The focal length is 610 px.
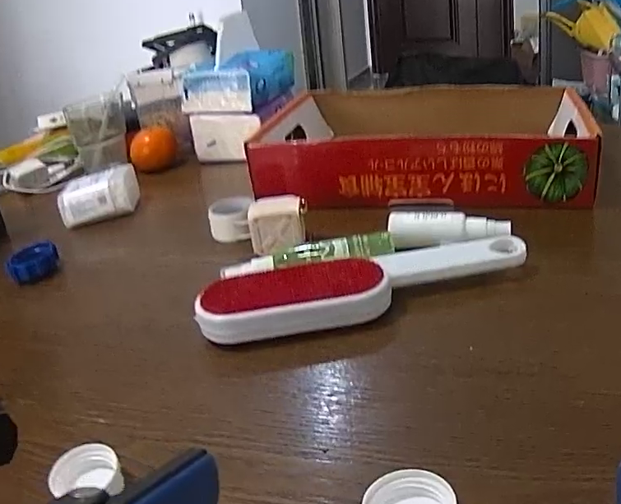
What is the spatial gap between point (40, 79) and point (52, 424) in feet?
12.083

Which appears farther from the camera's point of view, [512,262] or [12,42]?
[12,42]

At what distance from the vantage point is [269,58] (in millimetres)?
773

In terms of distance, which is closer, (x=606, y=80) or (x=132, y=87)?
(x=132, y=87)

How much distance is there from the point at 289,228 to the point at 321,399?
0.624 feet

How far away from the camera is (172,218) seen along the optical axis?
2.075 feet

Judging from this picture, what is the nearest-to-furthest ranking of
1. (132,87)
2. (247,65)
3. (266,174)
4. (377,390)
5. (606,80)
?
(377,390)
(266,174)
(247,65)
(132,87)
(606,80)

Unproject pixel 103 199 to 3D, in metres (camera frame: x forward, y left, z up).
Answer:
(0.643, 0.228, 0.060)

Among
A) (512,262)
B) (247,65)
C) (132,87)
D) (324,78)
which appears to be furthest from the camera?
(324,78)

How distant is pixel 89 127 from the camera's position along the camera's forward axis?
0.795 m

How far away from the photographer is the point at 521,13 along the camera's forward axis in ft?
14.458

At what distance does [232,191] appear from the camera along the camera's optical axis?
2.220ft

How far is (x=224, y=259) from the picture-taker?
20.56 inches

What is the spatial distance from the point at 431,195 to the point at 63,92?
11.388ft

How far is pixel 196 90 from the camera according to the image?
743 mm

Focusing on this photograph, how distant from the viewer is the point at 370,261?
1.379 ft

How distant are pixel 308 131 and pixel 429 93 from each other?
0.156m

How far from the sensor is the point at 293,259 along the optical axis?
44.2cm

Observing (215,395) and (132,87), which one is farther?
(132,87)

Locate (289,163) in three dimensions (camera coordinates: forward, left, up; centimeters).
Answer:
(57.1, 2.1, 8.3)

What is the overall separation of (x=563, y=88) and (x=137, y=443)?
0.613 m

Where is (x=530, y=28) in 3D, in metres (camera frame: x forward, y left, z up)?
(4.246, -1.600, 1.746)

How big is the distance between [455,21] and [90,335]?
188.78 inches
